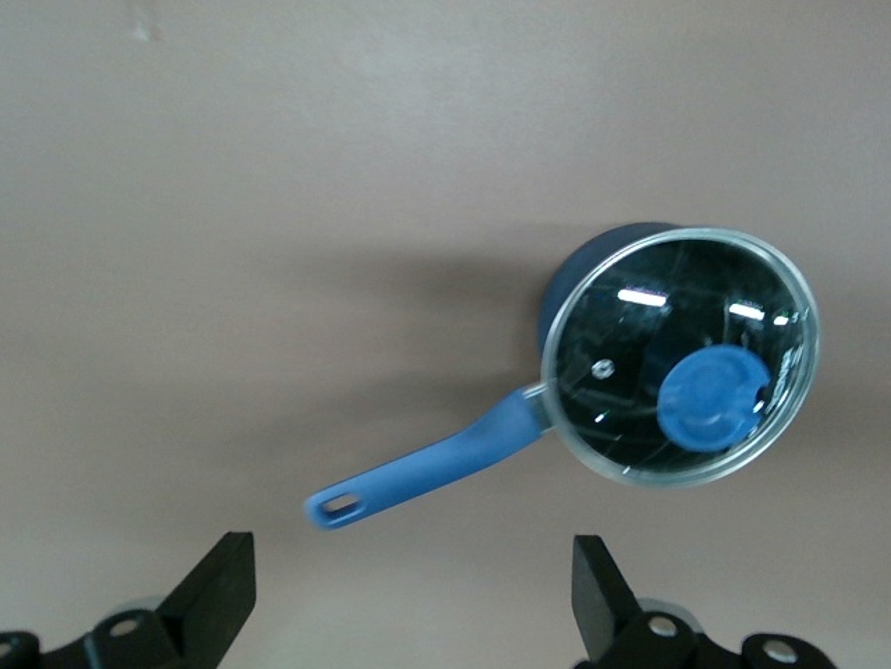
- Hooking the blue knob and towing it leftward across the picture would take it which way, away from the centre or toward the centre?
= toward the centre
- Suppose a drawer is sized exactly for the lid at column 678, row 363. Could the blue knob go in it?
= yes
- Is the lid neither right of the centre nor in the exact middle of the photo?
= no
- From the camera's view, which side of the blue handle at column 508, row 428 should I push, right or left, to slide it toward the lid?
= left
- Swinging the camera right or left would put the blue knob farther from the centre of view. Which is it?
= left
- If a report wrongly lists one of the blue knob or the lid as the larger, which one does it list?
= the blue knob
